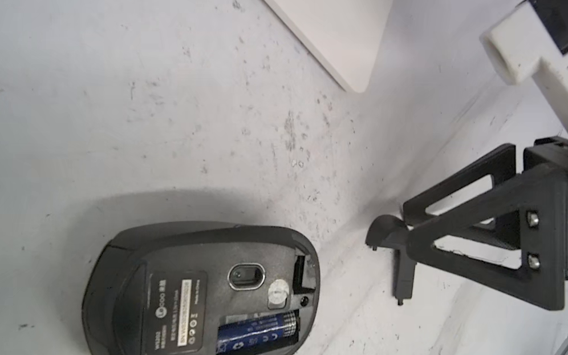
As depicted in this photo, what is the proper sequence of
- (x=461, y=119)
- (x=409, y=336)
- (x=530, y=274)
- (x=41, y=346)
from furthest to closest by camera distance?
(x=461, y=119) > (x=409, y=336) > (x=530, y=274) > (x=41, y=346)

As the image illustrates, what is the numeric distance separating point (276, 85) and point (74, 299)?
0.440 feet

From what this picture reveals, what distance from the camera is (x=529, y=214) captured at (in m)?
0.181

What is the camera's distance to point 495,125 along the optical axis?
0.399m

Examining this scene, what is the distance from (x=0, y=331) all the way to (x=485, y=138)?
0.393 metres

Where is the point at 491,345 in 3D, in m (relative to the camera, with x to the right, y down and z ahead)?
(0.204, 0.155, 0.362)

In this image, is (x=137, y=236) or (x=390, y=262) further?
(x=390, y=262)

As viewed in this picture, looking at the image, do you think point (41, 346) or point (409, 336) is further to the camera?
point (409, 336)

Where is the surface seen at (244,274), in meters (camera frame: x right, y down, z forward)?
(-0.015, 0.036, 0.147)

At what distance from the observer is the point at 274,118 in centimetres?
20.4

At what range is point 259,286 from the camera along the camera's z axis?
0.150 m

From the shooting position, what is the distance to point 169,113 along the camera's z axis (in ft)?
0.545

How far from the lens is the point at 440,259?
0.204 meters

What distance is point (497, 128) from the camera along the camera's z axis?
1.316 ft

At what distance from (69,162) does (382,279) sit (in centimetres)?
19.8

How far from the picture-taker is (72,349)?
0.428ft

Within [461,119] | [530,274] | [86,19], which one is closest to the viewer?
[86,19]

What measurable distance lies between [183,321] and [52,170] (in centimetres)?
6.7

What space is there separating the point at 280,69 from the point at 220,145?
2.20 inches

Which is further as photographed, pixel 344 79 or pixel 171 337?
pixel 344 79

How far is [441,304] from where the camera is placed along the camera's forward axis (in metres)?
0.304

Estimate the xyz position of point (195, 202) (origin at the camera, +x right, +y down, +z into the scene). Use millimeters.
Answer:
(-39, 11, 170)

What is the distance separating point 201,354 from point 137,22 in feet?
0.409
